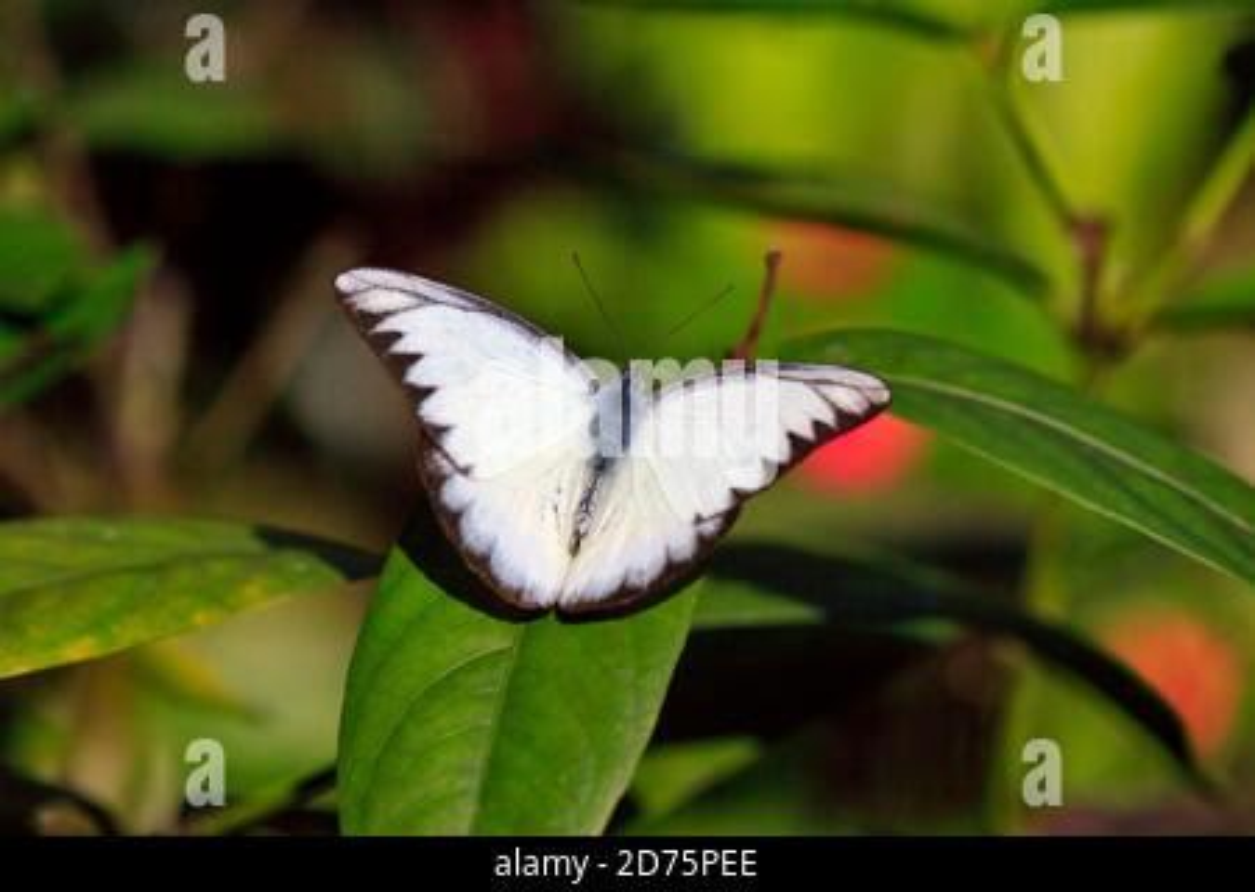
Prompt: Report the depth value at point (428,436). Report lengths in centimetres.
Response: About 33.2cm.

Prompt: is the green foliage located at (495,714) closer than 19cm to the camera
Return a boolean.
Response: false

Prompt: please estimate depth for point (899,603)
Report lengths in centimetres.
Response: Close to 39.3cm.

Prompt: please estimate depth for point (428,550)
Report lengths in centimetres.
Response: 32.6cm, roughly.

Prompt: How far into the scene is point (492,349), counting from the camera (centimetres)?
Response: It's 34.7cm away.

Prompt: What's the 3D distance point (428,550) to the green foliage located at (495,714) (centimetres)?
Response: About 2.7cm apart.

